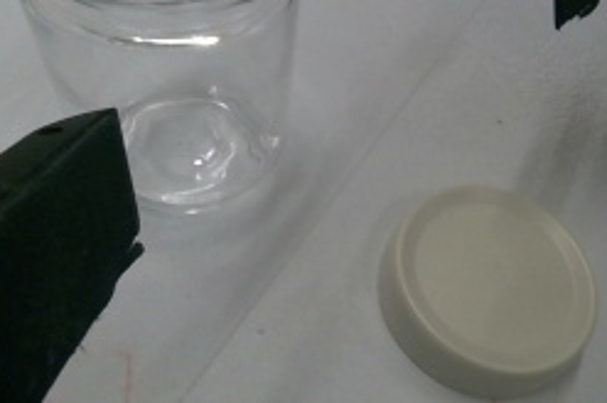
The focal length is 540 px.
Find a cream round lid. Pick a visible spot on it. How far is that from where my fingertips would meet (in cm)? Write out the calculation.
Where the fingertips would meet: pixel (392, 156), depth: about 10.8 cm
Cream round lid: pixel (487, 288), depth: about 19.8 cm
Ahead = object depth - fingertip depth = 19.8 - 10.8 = 9.0 cm
Right of the fingertips: about 3.9 cm
Down from the fingertips: about 4.5 cm
Straight-line distance = sqrt(ahead^2 + right^2 + down^2) = sqrt(9.0^2 + 3.9^2 + 4.5^2) = 10.8 cm
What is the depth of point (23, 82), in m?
0.243
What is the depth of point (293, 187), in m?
0.233
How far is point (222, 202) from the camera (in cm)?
22.2
